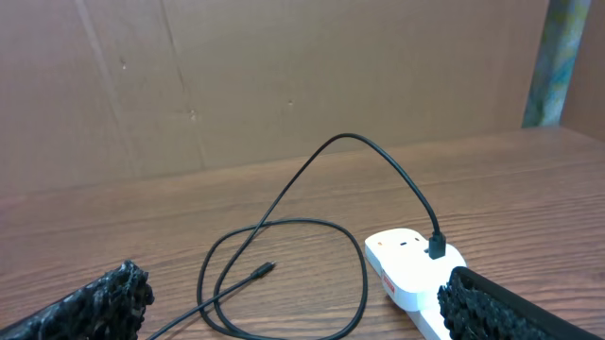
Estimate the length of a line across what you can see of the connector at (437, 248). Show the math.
Actual size ≈ 2.2 cm
Edge pixels: (437, 233), (437, 258)
Size in the image = 258 − 233 = 25 px
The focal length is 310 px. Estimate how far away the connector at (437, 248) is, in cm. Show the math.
Depth = focal length × actual size / size in the image = 310 × 2.2 / 25 = 27.3 cm
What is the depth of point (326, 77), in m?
0.574
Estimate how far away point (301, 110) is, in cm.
59.7
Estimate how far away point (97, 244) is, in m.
0.447
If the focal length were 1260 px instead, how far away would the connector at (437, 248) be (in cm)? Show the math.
Depth = focal length × actual size / size in the image = 1260 × 2.2 / 25 = 110.9 cm
